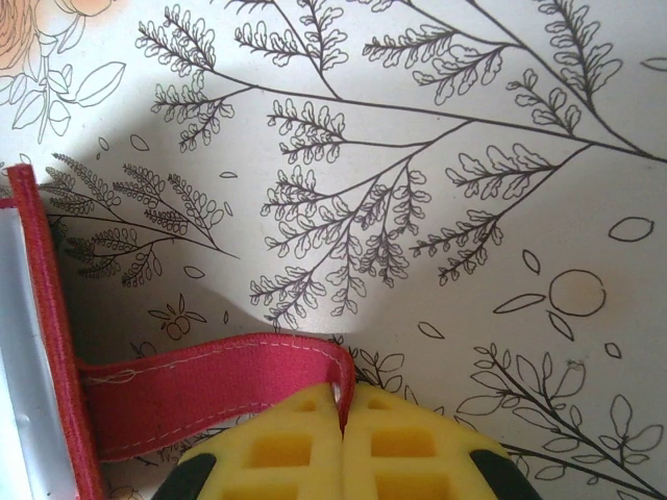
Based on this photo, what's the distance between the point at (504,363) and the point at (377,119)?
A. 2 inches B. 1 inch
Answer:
A. 2 inches
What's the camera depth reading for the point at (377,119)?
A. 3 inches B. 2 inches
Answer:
A. 3 inches
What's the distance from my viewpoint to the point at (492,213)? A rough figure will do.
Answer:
3 inches
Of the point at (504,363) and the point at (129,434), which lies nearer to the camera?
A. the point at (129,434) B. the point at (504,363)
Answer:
B. the point at (504,363)
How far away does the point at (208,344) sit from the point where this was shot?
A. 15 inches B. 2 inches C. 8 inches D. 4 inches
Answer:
D. 4 inches
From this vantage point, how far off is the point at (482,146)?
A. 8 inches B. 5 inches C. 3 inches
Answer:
C. 3 inches
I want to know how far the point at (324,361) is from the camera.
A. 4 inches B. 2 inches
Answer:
A. 4 inches
